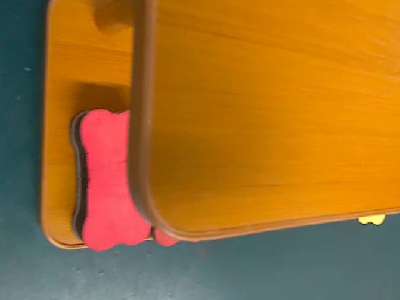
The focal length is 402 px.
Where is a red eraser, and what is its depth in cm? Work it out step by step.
Position in the image: (108, 176)
Edge pixels: (92, 111), (119, 245)
Span in pixels = √((119 − 92)² + (245 − 111)²) = 137 px
True span ≈ 6.9 cm
Distance from the camera = focal length × true span ÷ span in pixels = 402 × 6.9 ÷ 137 = 20.2 cm
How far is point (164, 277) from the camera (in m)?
0.269
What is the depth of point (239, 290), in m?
0.308
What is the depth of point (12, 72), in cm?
20.6
